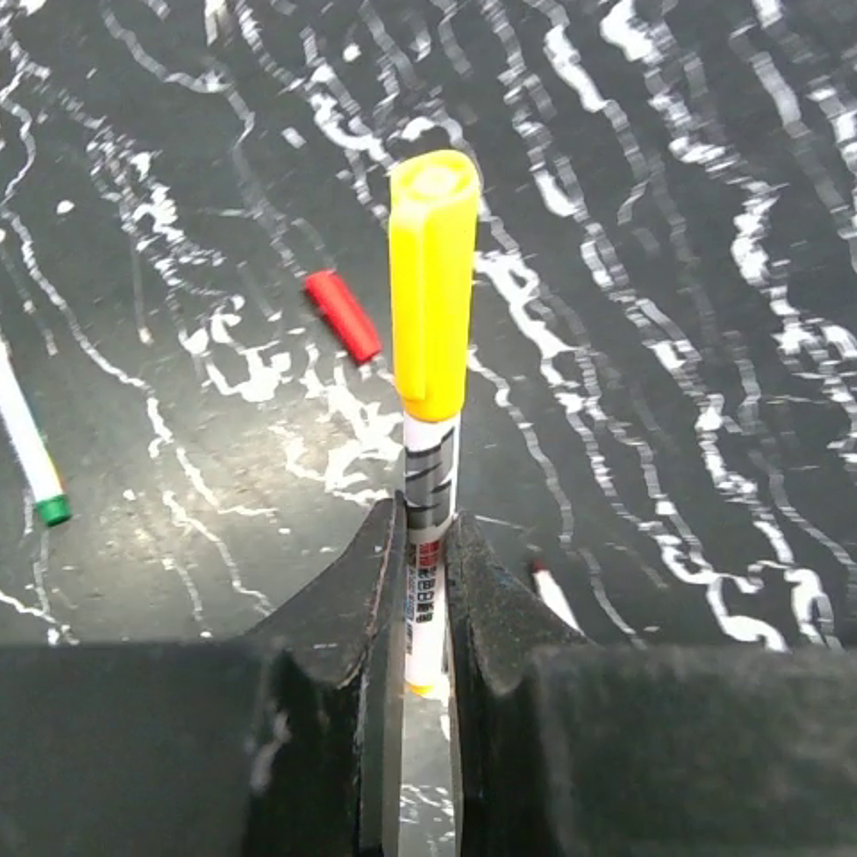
The yellow cap located at <438, 183> width (mm)?
=> 12 mm.
Can you tell how far the yellow cap located at <438, 183> is from the camera (mm)?
=> 94 mm.
The yellow cap located at <438, 183>: how long (mm)?
=> 40 mm.
